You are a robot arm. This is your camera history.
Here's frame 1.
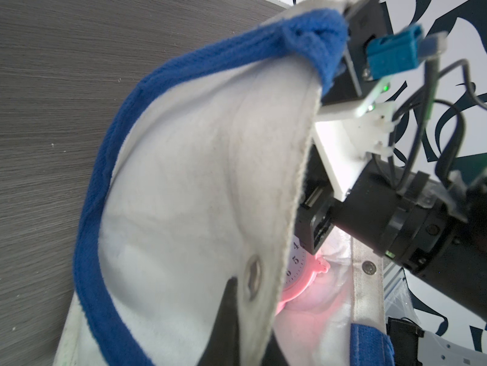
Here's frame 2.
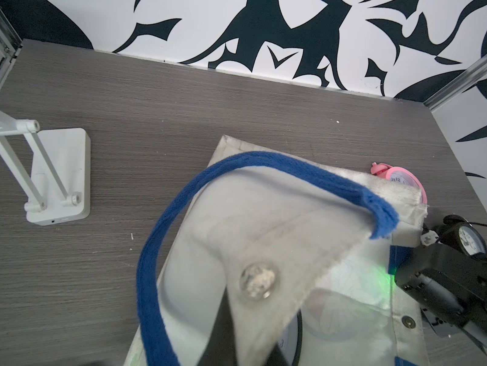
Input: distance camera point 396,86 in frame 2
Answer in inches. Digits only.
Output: 26
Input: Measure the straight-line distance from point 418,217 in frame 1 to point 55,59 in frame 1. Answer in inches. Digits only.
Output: 15
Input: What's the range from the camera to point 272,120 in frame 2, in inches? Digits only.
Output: 20
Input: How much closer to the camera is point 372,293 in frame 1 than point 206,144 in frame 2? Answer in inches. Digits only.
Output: 8
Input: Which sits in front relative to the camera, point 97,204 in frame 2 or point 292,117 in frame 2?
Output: point 97,204 in frame 2
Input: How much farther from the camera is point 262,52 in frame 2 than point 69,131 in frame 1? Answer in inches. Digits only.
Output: 11
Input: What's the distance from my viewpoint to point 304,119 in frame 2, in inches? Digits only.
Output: 21
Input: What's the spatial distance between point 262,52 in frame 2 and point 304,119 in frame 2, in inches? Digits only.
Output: 7
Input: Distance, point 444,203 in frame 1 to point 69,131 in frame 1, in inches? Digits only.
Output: 14
